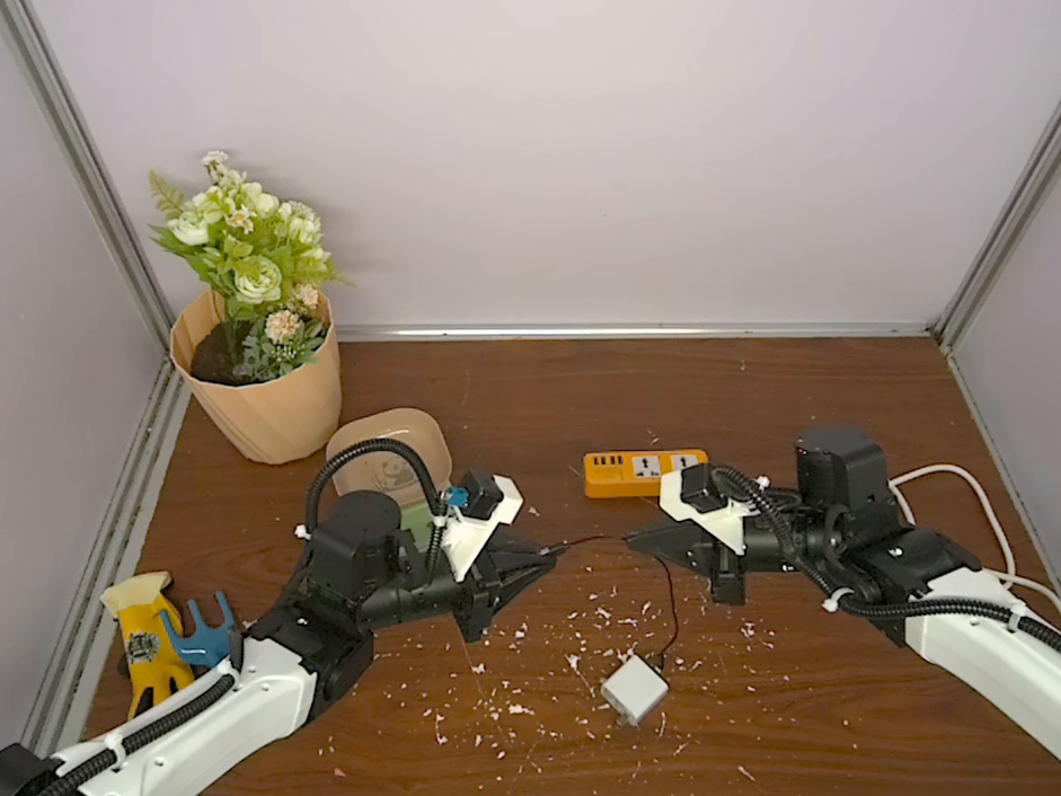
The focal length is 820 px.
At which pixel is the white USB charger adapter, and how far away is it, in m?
(635, 690), 0.866 m
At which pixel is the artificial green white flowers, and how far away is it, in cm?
(266, 263), 92.7 cm
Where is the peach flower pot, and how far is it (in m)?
(293, 418), 0.988 m
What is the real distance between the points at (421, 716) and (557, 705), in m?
0.147
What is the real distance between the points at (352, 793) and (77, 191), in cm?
79.2
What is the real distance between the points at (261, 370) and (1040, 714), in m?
0.839
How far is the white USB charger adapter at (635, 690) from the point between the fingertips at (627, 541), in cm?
21.1
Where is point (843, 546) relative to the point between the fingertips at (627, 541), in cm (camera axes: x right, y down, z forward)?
15.2, -1.6, -11.7
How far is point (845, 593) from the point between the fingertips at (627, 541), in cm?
20.5
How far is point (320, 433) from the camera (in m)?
1.031
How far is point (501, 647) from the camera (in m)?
0.925
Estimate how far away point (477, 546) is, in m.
0.688
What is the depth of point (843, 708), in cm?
87.7
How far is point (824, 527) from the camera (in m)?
0.633
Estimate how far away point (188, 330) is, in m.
1.034
